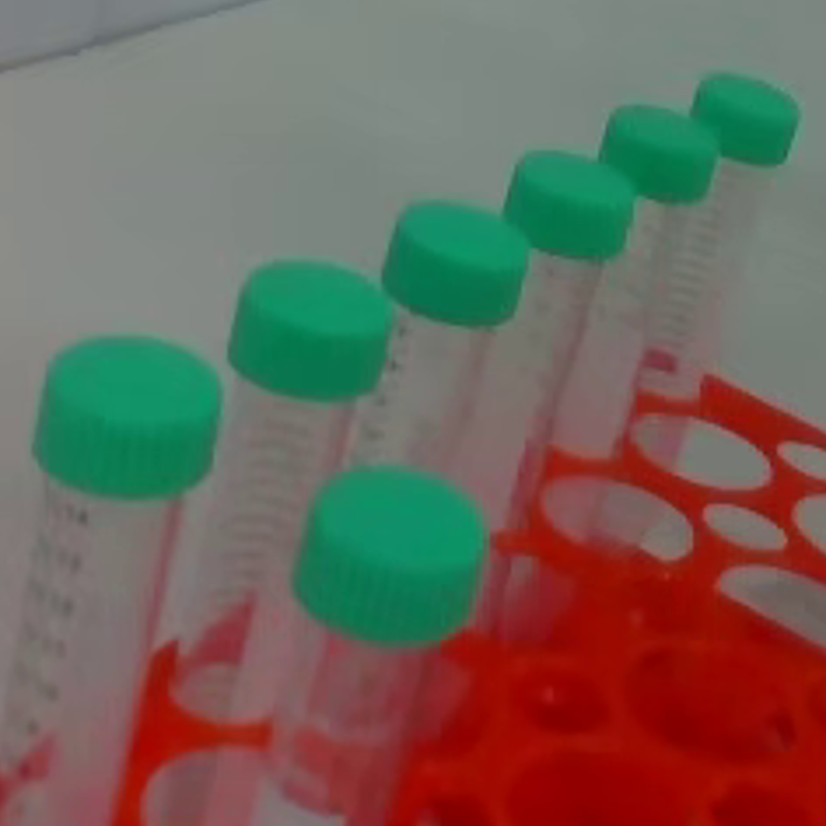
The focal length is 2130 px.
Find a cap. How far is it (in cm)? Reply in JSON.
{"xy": [131, 400], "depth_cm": 24.3}
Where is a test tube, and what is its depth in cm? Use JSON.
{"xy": [397, 540], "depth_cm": 23.4}
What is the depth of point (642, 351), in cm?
39.5
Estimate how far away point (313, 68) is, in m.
0.683
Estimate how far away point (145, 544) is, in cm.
25.0
